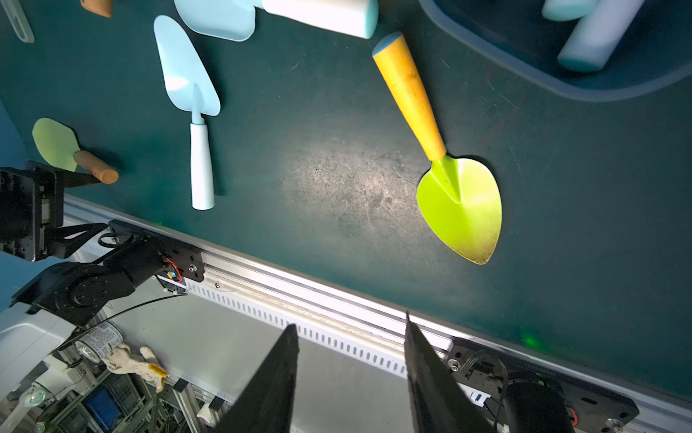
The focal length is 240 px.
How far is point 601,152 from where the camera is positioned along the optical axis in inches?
7.65

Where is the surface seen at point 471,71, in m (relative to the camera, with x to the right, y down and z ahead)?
(0.103, -0.101, 0.198)

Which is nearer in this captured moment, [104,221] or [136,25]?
[136,25]

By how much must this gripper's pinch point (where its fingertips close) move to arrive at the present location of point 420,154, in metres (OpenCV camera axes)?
(0.068, -0.097, 0.143)

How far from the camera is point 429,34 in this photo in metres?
0.197

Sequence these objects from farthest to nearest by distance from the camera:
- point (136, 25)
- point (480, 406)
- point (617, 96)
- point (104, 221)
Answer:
point (104, 221) → point (480, 406) → point (136, 25) → point (617, 96)

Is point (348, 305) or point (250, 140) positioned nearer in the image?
point (250, 140)

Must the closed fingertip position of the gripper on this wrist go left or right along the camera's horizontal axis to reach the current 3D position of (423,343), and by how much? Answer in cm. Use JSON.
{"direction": "right", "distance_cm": 2.3}

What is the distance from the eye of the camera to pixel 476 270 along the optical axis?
270 mm

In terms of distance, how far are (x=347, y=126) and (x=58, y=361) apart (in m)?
1.418

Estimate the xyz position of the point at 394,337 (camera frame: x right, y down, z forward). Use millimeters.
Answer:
(71, 179, 353)

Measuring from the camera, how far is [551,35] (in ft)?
0.560

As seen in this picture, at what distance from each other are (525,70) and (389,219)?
0.173m

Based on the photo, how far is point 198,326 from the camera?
51.8 cm

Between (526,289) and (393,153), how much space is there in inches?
7.86

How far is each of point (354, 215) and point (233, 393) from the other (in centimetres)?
61.6

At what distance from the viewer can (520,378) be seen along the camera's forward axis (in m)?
0.293

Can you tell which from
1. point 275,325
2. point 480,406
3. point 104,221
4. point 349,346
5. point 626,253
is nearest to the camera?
point 626,253

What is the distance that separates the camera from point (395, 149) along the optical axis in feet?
0.796

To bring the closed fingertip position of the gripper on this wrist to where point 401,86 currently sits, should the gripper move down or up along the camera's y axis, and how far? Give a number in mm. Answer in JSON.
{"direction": "up", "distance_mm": 136}

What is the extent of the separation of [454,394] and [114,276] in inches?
18.26

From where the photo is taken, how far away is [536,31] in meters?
0.172

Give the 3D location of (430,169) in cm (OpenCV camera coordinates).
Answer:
(8.4, -3.3, 24.0)

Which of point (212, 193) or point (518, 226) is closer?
point (518, 226)

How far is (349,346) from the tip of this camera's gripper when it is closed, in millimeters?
337

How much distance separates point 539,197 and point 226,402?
2.714 ft

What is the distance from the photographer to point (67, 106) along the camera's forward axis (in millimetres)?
361
